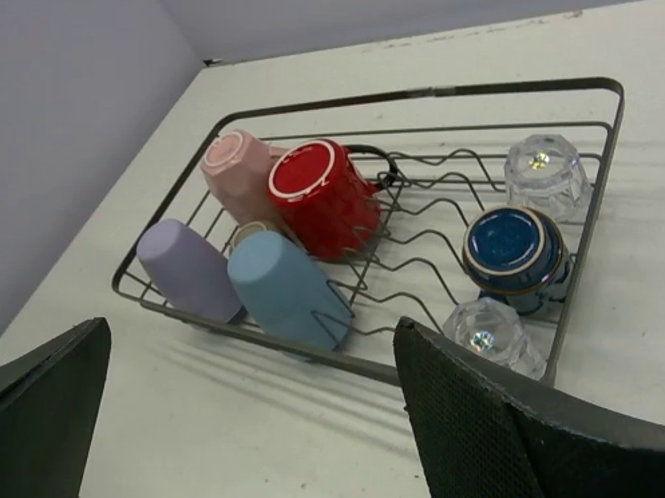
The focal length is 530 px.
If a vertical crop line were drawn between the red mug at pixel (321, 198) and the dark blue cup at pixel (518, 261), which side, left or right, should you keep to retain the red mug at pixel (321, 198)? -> left
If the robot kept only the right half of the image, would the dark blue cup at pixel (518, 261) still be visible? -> yes
